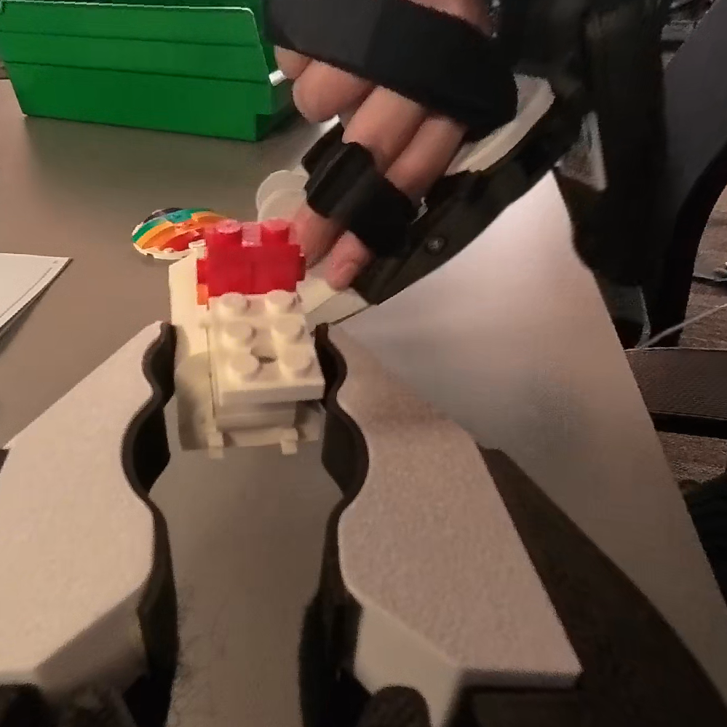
Depth to pixel (481, 326), please. Tell me briefly.
The camera is separated from pixel (481, 326) by 31.6 cm.

From where the camera stands, is the white lego build near (253, 363) or pixel (320, 619) closer? Use a full sentence.
Weighing the white lego build near (253, 363) against pixel (320, 619) for camera distance, the nearer is the white lego build near (253, 363).

Depth estimate for pixel (186, 576), please. Tell me briefly.
The distance from the camera to pixel (186, 576) is 18.3 cm.

How far is pixel (320, 619) to pixel (533, 495)? Tell me briefly.
Straight-line distance, pixel (320, 619) to pixel (533, 495): 11.3 cm.

Give me the range from the camera to the grey bench near (45, 174). Use a full sentence.
From where the picture was taken, the grey bench near (45, 174) is about 43.9 cm away.

Depth check: which is nearer the camera, pixel (511, 648) or pixel (161, 297)? Use a full sentence.
Between pixel (511, 648) and pixel (161, 297), the one more in the foreground is pixel (511, 648).

From where this photo was taken, how far away is pixel (533, 495)? Use a full sentence.
In this image, the depth of pixel (533, 495) is roughly 9.2 cm.

Find the distance between the grey bench near (45, 174) and the white lego build near (253, 363). Use a full sentence.
As the crow flies, the grey bench near (45, 174) to the white lego build near (253, 363) is 44.2 cm.

